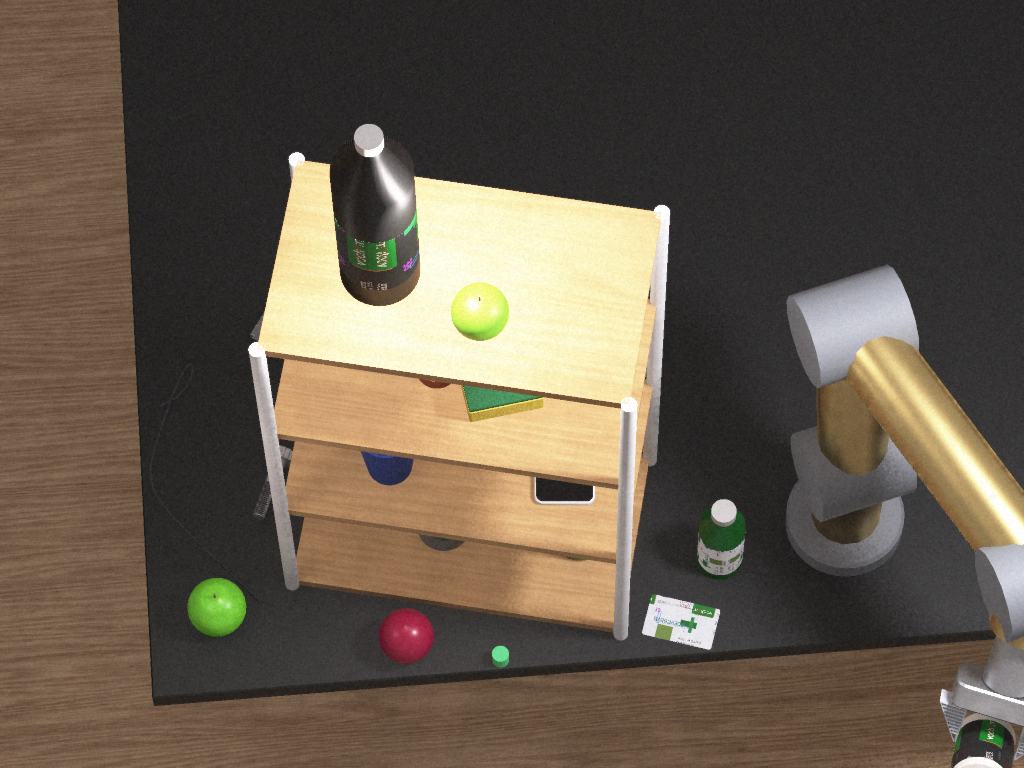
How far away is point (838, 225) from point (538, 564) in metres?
0.602

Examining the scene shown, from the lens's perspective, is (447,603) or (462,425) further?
(447,603)

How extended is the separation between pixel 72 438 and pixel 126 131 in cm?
66.8

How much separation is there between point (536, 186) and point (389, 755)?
860mm

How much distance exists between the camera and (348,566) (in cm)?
526.2

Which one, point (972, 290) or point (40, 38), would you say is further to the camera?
point (40, 38)

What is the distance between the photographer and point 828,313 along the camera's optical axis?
4.835 meters

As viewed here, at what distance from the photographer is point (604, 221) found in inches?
185.19

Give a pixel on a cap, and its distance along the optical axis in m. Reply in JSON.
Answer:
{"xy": [500, 656], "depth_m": 5.204}

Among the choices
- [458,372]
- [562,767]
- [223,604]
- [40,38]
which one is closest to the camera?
[458,372]

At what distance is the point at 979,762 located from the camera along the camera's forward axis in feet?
15.811

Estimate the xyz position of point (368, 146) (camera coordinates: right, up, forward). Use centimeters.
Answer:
(-14.6, 24.2, 439.4)

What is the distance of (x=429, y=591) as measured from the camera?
524.7cm

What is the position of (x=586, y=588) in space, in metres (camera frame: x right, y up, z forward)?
(0.091, -0.249, 5.247)

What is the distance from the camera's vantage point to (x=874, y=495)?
16.702 feet

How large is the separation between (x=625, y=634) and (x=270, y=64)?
0.911m

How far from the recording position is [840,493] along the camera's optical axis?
16.640 feet

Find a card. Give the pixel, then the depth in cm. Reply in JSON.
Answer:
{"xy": [681, 622], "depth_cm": 524.1}

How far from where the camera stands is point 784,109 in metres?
5.530
